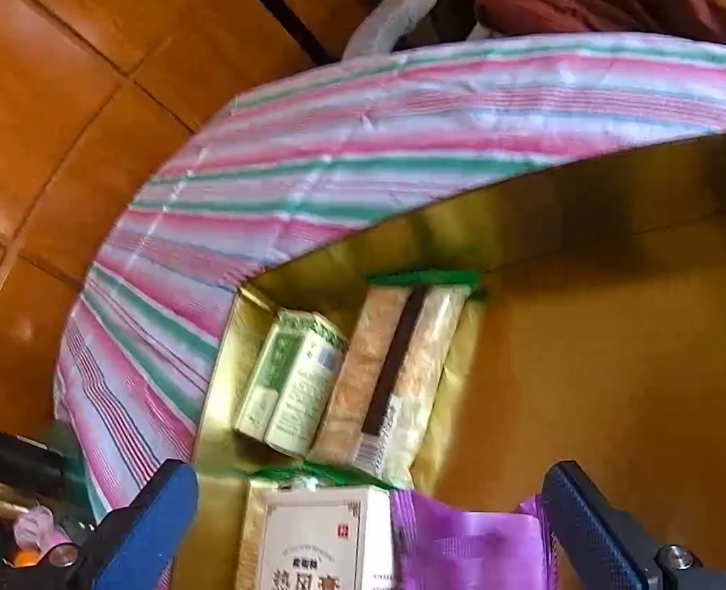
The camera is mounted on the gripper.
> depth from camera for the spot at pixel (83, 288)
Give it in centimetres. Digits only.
67.9
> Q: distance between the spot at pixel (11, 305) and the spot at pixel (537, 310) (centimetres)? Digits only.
83.7
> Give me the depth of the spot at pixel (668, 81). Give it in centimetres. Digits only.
20.2
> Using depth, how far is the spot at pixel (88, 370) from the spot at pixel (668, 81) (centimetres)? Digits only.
65.0
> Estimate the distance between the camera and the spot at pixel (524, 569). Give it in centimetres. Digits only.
10.5
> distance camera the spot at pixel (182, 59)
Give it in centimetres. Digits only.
78.9
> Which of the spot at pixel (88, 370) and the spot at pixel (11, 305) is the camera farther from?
spot at pixel (11, 305)
